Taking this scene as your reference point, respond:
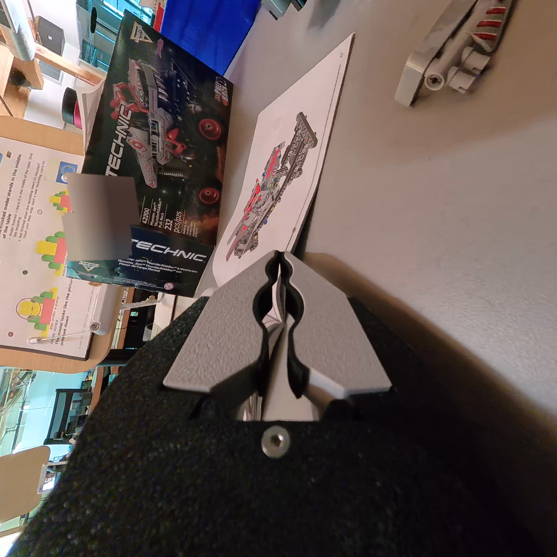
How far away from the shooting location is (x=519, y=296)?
72mm

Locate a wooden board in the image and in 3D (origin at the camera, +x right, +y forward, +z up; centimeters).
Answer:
[24, 128], at (-36.1, 33.8, 21.4)

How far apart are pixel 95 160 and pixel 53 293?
216mm

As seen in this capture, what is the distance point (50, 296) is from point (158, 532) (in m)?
0.422

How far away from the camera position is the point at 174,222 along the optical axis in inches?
10.79

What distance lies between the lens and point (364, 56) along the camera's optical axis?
143 millimetres

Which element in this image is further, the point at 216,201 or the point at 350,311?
the point at 216,201

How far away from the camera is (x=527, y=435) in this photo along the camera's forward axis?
6.6 centimetres

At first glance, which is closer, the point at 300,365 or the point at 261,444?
the point at 261,444

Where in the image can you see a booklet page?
[289, 166]

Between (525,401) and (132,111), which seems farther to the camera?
(132,111)

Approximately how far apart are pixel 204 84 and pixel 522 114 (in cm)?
37.5

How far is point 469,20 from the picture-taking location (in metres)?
0.087

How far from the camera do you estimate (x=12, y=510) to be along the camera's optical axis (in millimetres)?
1230

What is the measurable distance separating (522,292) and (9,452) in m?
6.567

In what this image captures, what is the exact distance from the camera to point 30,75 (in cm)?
468.9

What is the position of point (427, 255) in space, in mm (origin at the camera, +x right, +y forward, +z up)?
(60, 95, 9)

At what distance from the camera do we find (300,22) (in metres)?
0.219

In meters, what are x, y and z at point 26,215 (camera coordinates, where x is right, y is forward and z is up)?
(-0.354, 0.334, 0.089)
